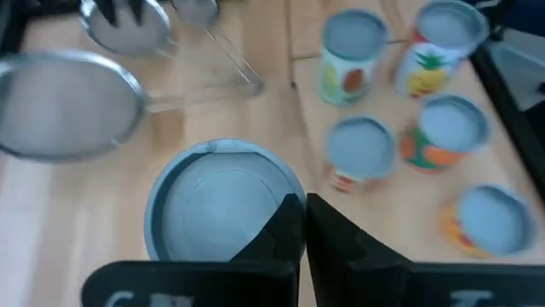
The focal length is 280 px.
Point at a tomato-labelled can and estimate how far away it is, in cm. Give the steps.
Position in the image: (449, 131)
Edge pixels: (420, 170), (470, 102)
Span in pixels = sqrt((470 - 420)^2 + (170 - 102)^2) = 84 px
True span ≈ 7.9 cm
Distance = focal length * true span / span in pixels = 280 * 7.9 / 84 = 26.3 cm
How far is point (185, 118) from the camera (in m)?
0.395
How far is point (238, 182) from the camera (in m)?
0.117
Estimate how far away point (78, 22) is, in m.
0.488
